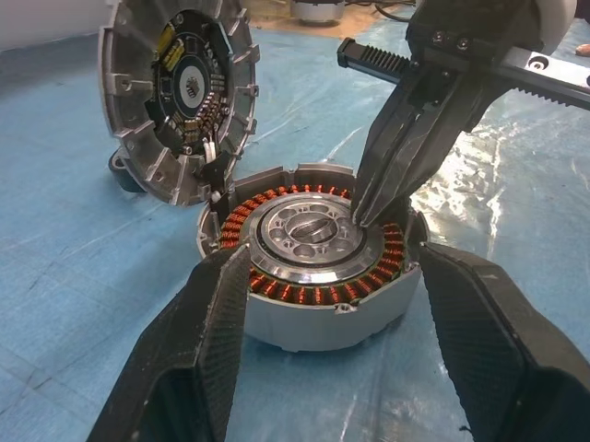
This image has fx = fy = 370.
Operator: What depth would a depth sensor at the camera report for the round lid seen at column 179, row 92 in metres?
Robot: Close to 0.134 m.
Operator: Let me know the depth of the surface at column 315, row 230. Measure in metres.
Robot: Looks like 0.149 m.
Operator: How far away does the surface at column 201, row 116 sit from the point where this was shot in metres?
Robot: Roughly 0.149 m from the viewpoint.
